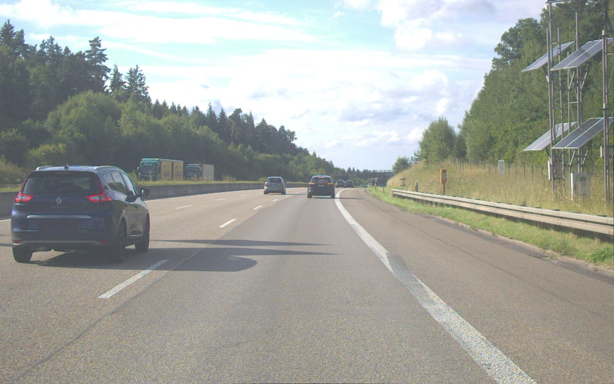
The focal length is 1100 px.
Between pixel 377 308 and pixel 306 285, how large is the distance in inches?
101

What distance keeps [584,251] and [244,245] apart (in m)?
7.24

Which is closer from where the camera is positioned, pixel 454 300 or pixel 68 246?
pixel 454 300

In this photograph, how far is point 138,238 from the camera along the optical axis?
19006 millimetres

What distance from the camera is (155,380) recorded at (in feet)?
26.7

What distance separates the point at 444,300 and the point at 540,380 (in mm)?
5279

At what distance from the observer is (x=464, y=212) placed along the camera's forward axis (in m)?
39.2

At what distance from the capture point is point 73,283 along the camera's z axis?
15.3 metres

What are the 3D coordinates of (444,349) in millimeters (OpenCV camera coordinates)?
(1252, 1435, 9825)

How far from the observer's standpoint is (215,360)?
8.98 metres

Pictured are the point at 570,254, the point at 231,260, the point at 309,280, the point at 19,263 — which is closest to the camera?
the point at 309,280

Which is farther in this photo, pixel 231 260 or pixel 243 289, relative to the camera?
pixel 231 260

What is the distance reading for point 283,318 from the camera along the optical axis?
11740 millimetres

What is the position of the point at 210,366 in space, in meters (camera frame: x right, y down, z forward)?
(-0.76, 1.42, 8.81)

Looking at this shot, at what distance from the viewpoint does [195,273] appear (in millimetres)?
16938

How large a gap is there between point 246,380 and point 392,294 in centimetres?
621

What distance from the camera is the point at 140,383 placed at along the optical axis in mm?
8130

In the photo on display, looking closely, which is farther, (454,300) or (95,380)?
(454,300)

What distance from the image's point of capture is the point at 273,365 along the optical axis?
8.73 meters

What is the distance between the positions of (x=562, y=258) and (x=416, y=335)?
11271mm

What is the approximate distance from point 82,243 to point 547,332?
7.84 metres

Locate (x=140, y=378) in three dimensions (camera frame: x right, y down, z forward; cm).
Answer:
(-125, 143, 831)

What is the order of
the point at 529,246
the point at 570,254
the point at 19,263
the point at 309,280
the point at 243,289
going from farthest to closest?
the point at 529,246 > the point at 570,254 > the point at 19,263 > the point at 309,280 > the point at 243,289
